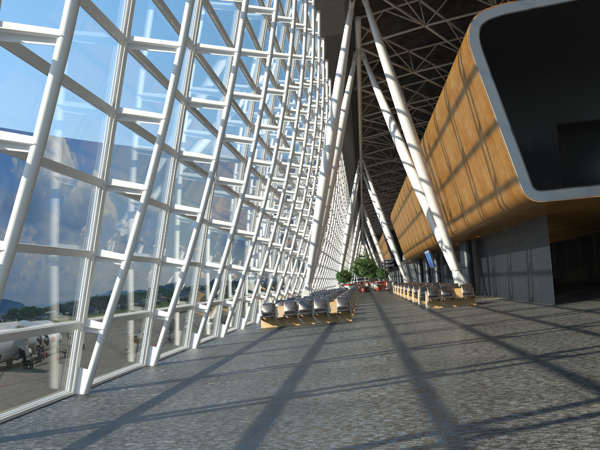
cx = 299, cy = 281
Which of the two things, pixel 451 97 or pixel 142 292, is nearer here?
pixel 142 292

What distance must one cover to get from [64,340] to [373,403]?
190 inches

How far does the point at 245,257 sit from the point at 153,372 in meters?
9.05

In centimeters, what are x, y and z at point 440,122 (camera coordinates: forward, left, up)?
(1990, -540, 610)

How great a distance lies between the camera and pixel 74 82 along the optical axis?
6856 mm

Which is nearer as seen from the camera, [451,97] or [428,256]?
[451,97]

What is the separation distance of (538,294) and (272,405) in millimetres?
15568

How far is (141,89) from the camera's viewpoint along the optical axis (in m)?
8.88

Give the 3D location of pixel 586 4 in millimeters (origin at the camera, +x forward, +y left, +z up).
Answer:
(14029, -7789, 7514)

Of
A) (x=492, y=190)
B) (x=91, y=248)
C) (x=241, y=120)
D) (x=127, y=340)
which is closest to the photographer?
(x=91, y=248)

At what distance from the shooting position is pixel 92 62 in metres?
7.32

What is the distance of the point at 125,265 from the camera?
7.98m

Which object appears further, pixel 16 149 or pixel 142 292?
pixel 142 292

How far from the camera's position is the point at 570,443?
157 inches

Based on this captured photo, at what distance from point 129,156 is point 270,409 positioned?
5313 millimetres

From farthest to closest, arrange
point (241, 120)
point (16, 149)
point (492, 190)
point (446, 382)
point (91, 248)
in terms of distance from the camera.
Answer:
point (492, 190)
point (241, 120)
point (91, 248)
point (446, 382)
point (16, 149)

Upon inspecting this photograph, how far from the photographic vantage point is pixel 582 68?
19028mm

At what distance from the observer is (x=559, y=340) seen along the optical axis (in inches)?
367

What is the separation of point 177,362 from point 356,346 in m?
3.80

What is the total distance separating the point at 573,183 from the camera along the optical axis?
21.4m

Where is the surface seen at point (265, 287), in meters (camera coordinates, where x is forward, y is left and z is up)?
(23.31, 1.55, -0.31)

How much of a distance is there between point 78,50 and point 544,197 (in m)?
11.8

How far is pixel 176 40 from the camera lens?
9930 millimetres
